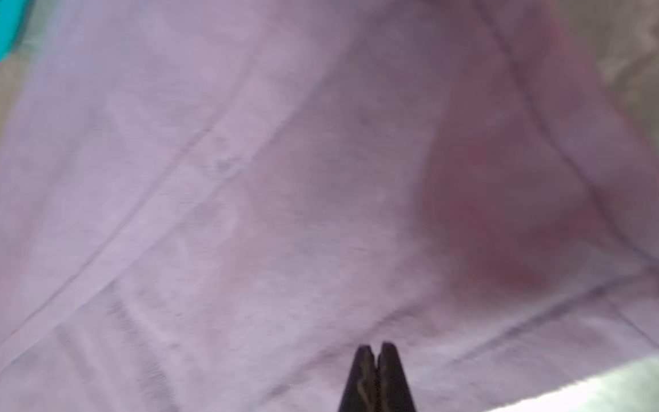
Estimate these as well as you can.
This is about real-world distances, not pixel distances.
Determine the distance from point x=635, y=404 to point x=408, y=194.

Roughly 78 mm.

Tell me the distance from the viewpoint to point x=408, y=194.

Roughly 115 mm.

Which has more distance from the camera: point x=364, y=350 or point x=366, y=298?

Point x=366, y=298.

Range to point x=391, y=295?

Roughly 127 mm.

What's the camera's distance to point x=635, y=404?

Roughly 101 mm.

